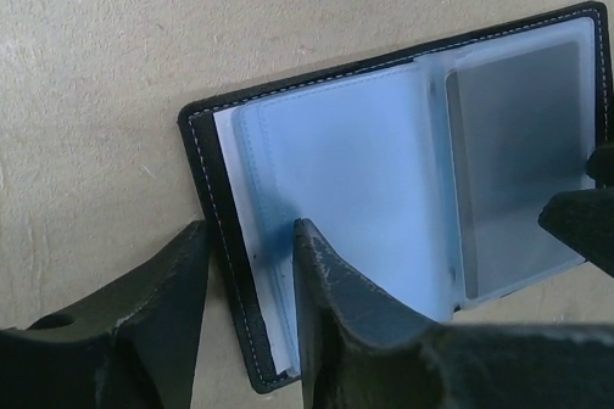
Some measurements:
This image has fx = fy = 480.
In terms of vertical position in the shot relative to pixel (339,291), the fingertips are further up.
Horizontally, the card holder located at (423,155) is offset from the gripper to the right.
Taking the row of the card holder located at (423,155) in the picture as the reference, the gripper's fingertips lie below it.
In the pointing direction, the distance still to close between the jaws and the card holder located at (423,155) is 0.9 in.
